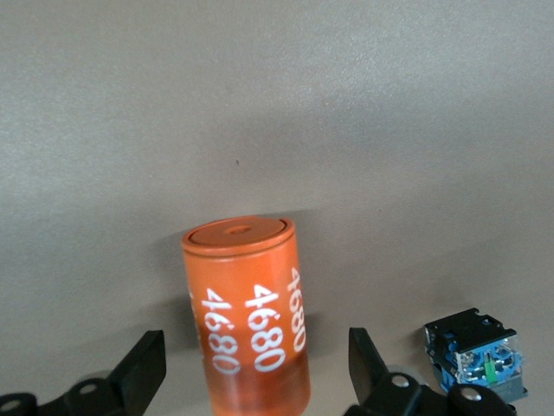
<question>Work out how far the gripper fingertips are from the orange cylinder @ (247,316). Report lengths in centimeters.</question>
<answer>5.0</answer>
